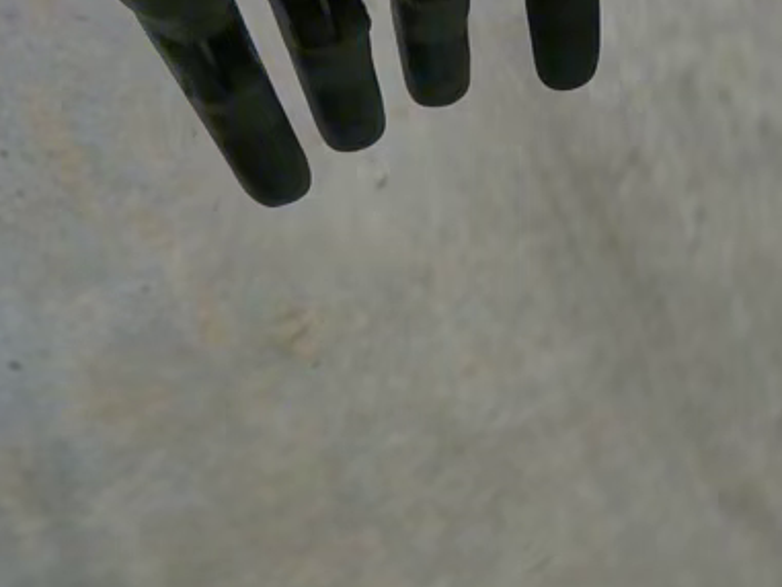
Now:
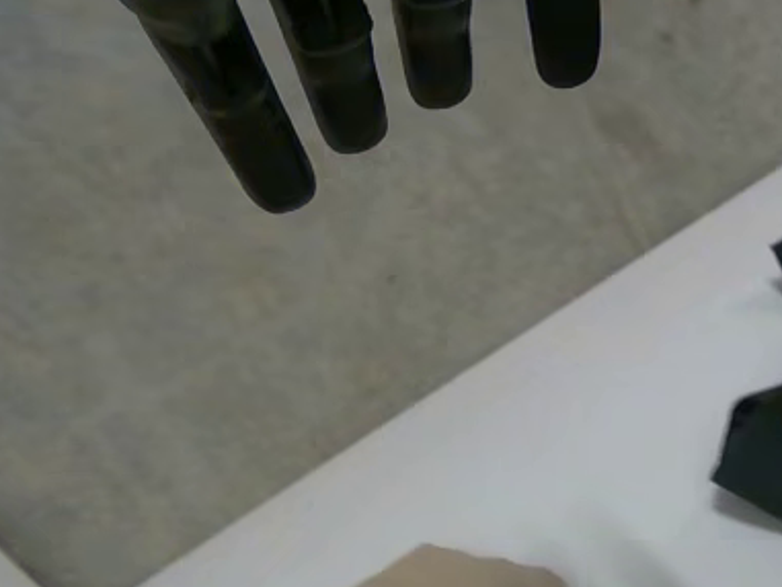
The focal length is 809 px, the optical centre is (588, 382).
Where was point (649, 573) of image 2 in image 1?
out of view
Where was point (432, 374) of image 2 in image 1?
out of view
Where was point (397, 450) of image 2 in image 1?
out of view
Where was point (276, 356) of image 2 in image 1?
out of view
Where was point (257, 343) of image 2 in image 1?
out of view
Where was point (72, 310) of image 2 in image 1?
out of view
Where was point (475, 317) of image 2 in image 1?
out of view
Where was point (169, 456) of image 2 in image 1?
out of view
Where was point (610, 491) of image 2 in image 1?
out of view
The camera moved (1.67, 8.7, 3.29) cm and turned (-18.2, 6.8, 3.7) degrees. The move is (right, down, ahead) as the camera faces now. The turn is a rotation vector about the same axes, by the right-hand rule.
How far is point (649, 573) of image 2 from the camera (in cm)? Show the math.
Same point in image 1: out of view, so can't triangulate
Depth ≈ 33.8 cm
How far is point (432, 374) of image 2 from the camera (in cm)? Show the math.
Same point in image 1: out of view, so can't triangulate
Depth ≈ 69.3 cm
